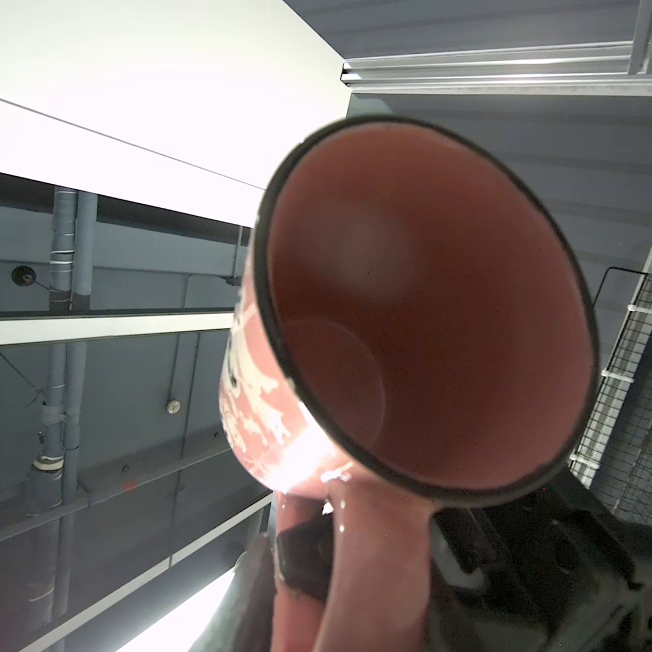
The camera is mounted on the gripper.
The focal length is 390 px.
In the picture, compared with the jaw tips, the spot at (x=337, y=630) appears lower.
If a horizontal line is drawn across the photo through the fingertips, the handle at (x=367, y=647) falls below it.
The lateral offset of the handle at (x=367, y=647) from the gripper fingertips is 0.006 m to the right.
